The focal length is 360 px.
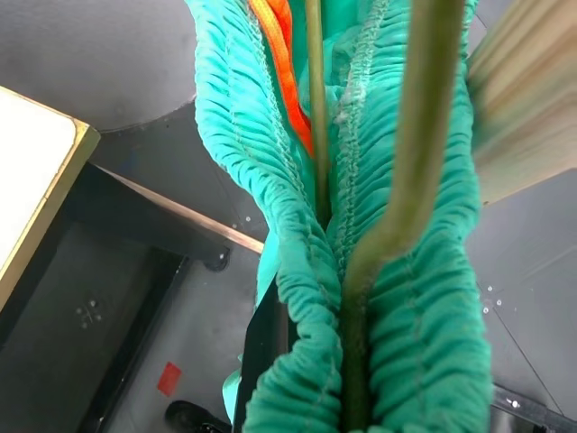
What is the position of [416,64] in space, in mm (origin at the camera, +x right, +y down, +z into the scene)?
(23, -26, 61)

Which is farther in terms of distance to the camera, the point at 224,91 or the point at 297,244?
the point at 224,91

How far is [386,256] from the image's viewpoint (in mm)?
64

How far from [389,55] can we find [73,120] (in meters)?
0.265

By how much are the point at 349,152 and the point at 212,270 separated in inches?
36.65

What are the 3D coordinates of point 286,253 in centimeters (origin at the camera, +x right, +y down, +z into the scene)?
(0.0, 0.7, 6.7)

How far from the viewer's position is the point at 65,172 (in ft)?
0.905

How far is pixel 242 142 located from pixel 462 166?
0.051 metres

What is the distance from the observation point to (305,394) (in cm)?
5.8

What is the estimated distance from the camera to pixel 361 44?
0.334 ft

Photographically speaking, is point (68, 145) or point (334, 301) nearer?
point (334, 301)

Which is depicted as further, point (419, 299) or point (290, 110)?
point (290, 110)

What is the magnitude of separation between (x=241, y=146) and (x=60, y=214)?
0.271 metres

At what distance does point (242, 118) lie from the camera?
0.293 ft

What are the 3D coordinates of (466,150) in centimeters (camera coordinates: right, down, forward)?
(4.1, -1.5, 7.9)

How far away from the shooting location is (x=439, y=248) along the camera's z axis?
6.6cm

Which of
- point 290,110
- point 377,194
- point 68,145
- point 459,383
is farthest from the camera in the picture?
point 68,145

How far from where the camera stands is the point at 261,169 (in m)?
0.083

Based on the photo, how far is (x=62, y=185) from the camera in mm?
278

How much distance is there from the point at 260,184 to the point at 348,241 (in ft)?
0.076

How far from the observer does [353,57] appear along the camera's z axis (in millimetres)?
105

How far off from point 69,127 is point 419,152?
0.291 meters

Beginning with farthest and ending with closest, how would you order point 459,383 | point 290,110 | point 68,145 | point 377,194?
point 68,145 → point 290,110 → point 377,194 → point 459,383
